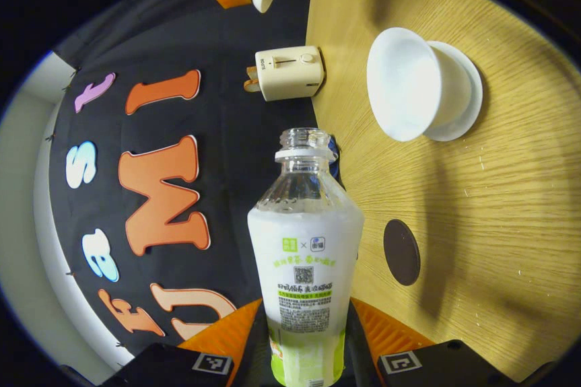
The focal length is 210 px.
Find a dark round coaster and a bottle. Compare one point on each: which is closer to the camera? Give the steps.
Dark round coaster: at (398, 238), depth ≈ 24.3 cm
Bottle: at (305, 218), depth ≈ 8.3 cm
Compare the depths: 8.3 < 24.3
Answer: bottle
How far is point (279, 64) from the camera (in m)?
0.365
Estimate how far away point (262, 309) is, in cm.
11.7
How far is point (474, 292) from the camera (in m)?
0.109
